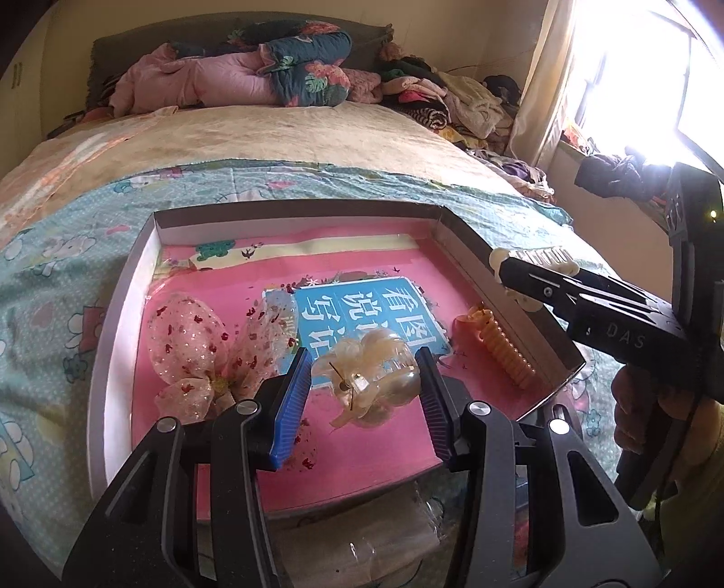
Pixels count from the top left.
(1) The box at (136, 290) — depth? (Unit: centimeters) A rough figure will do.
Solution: About 15 centimetres from the camera.
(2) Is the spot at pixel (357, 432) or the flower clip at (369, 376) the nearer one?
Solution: Closer: the flower clip at (369, 376)
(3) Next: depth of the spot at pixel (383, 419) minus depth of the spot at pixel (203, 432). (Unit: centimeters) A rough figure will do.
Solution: 5 centimetres behind.
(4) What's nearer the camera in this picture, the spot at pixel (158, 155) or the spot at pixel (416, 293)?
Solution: That's the spot at pixel (416, 293).
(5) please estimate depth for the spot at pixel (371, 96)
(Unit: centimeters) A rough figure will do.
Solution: Close to 136 centimetres.
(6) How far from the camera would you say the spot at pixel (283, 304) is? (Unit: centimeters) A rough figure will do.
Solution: I'd say 14 centimetres.
